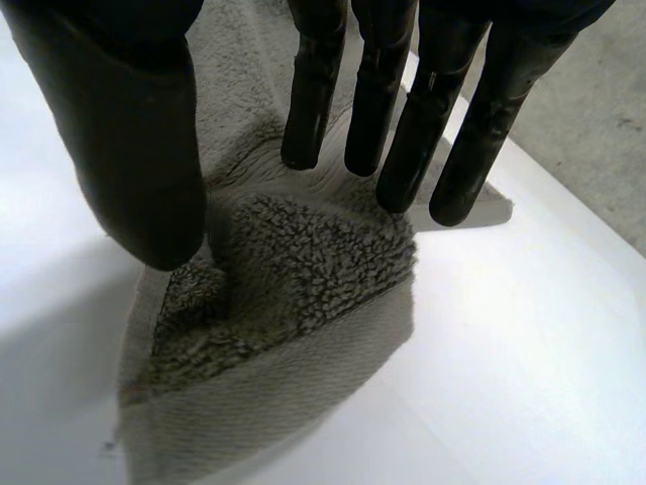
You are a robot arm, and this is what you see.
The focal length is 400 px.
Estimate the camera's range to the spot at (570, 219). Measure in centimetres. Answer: From where the picture was taken, the spot at (570, 219) is about 51.2 cm away.
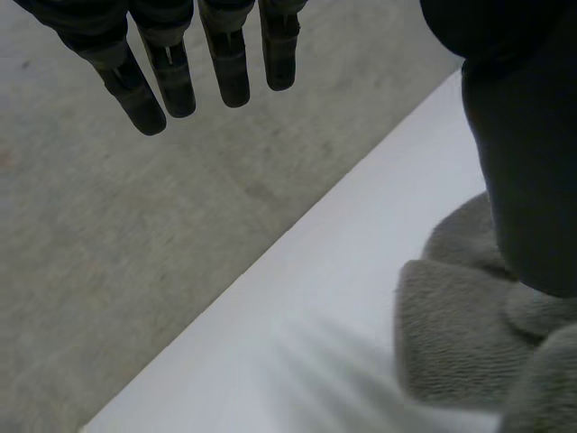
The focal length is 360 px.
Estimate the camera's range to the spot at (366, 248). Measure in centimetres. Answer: From where the picture was taken, the spot at (366, 248) is about 51.9 cm away.
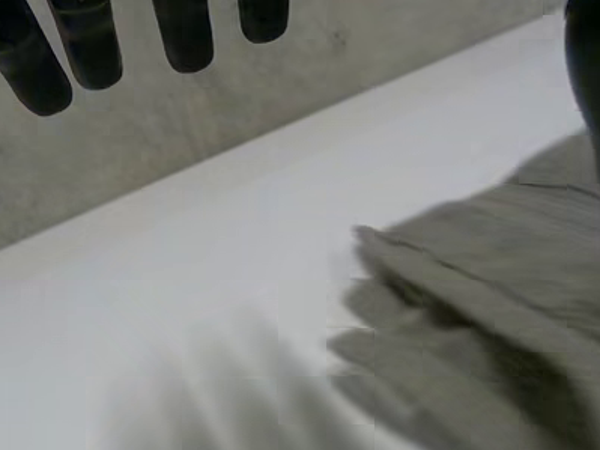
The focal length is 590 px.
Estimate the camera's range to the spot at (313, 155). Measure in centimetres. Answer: From where the picture was taken, the spot at (313, 155) is about 62.7 cm away.
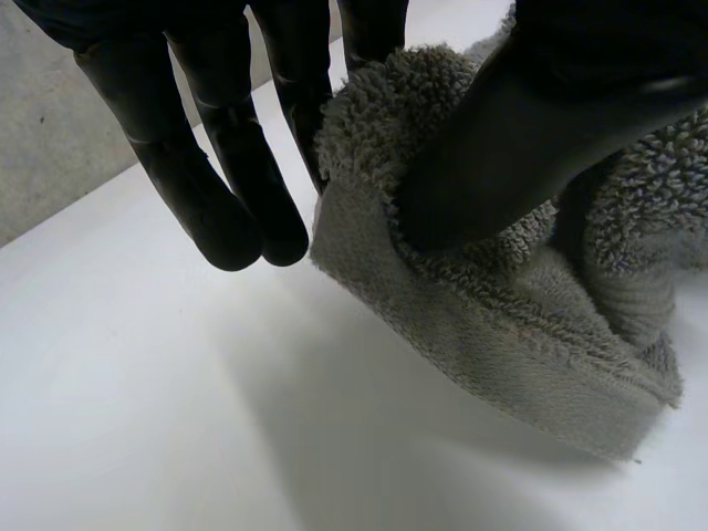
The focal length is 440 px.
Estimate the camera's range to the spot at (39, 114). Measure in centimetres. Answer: From where the picture was taken, the spot at (39, 114) is about 52.7 cm away.
